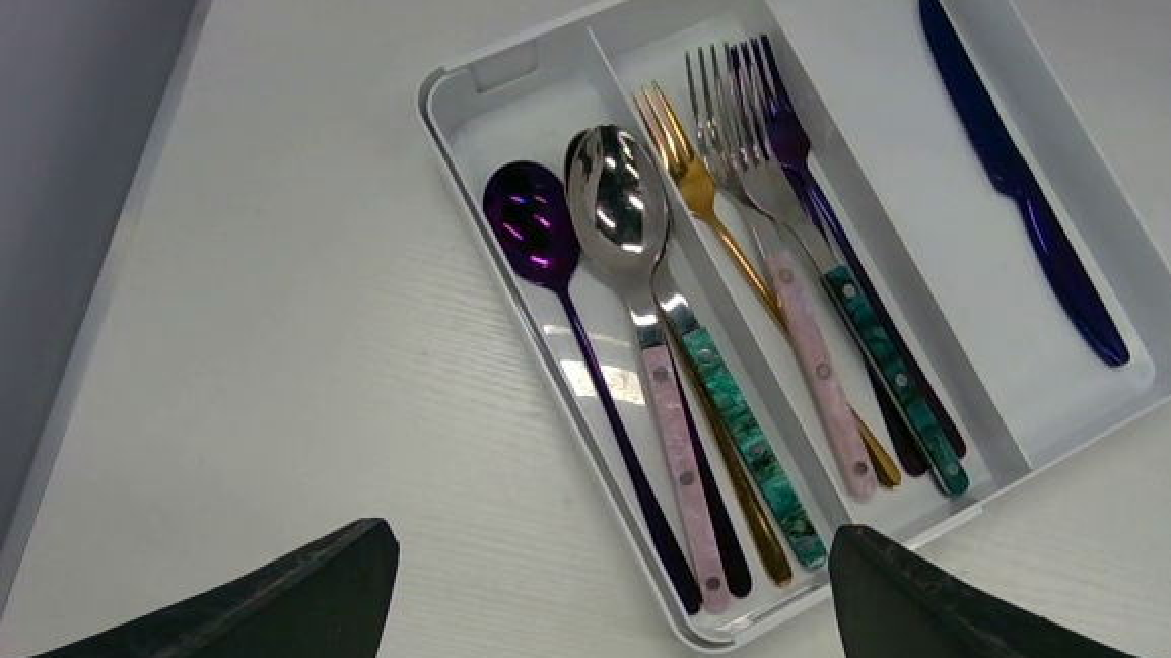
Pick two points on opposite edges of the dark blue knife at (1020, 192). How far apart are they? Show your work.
Real size ≈ 19.9 cm
Edge pixels: (919, 6), (1115, 365)
Apparent size = √((1115 - 919)² + (365 - 6)²) = 409 px
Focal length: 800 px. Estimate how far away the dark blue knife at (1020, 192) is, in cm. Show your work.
Distance = focal length × real size / apparent size = 800 × 19.9 / 409 = 38.9 cm
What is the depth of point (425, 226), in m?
0.36
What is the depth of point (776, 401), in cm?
34.6
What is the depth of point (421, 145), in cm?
36.8
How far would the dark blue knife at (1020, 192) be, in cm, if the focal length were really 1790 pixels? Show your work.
Distance = focal length × real size / apparent size = 1790 × 19.9 / 409 = 87.1 cm
